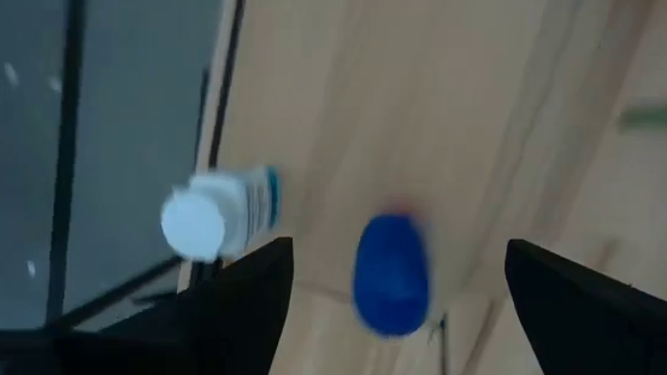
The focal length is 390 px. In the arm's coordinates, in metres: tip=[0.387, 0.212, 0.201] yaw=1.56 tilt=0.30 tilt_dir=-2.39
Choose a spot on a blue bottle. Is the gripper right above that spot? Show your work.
Blue bottle: at (391, 271)
Where the gripper would land: (437, 187)
Gap right in the image ≈ -0.018 m
Gap up in the image ≈ -0.030 m
Image right, in the arm's axes = (cos(yaw), sin(yaw)) = (cos(1.56), sin(1.56)) = (0.011, 1.000)
Image up, in the arm's axes = (-sin(yaw), cos(yaw)) = (-1.000, 0.011)
Move = gap right × image right + gap up × image up = -0.018 × (0.011, 1.000) + (-0.030) × (-1.000, 0.011) = (0.030, -0.018) m
New position = tip + move = (0.387, 0.212) + (0.030, -0.018) = (0.417, 0.194) m
Distance to move = √(0.030² + (-0.018)²) = 0.035 m
Lined up (within 0.02 m)? 0.035 ≥ 0.02, so no
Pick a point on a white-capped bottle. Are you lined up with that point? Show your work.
White-capped bottle: at (214, 216)
Where the gripper would land: (437, 187)
Gap right in the image ≈ -0.114 m
Gap up in the image ≈ -0.007 m
Image right, in the arm's axes = (cos(yaw), sin(yaw)) = (cos(1.56), sin(1.56)) = (0.011, 1.000)
Image up, in the arm's axes = (-sin(yaw), cos(yaw)) = (-1.000, 0.011)
Move = gap right × image right + gap up × image up = -0.114 × (0.011, 1.000) + (-0.007) × (-1.000, 0.011) = (0.006, -0.114) m
New position = tip + move = (0.387, 0.212) + (0.006, -0.114) = (0.393, 0.098) m
Distance to move = √(0.006² + (-0.114)²) = 0.114 m
Lined up (within 0.02 m)? 0.114 ≥ 0.02, so no
